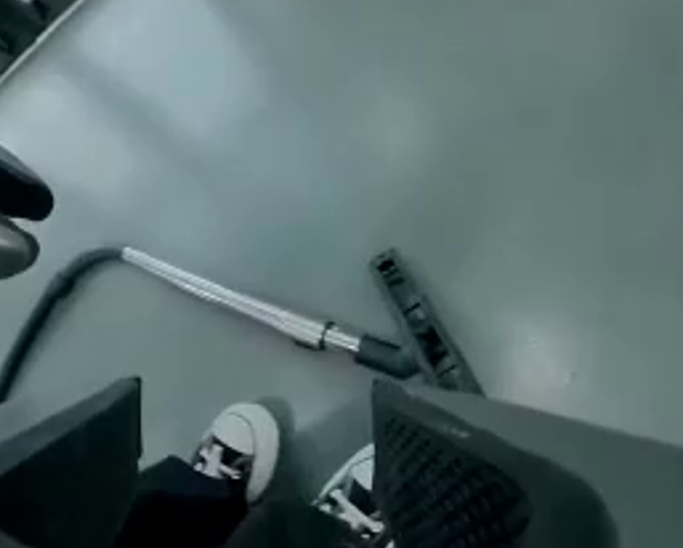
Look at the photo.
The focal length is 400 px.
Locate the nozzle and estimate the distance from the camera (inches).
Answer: (418,320), 19.0 inches
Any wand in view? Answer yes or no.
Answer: Yes.
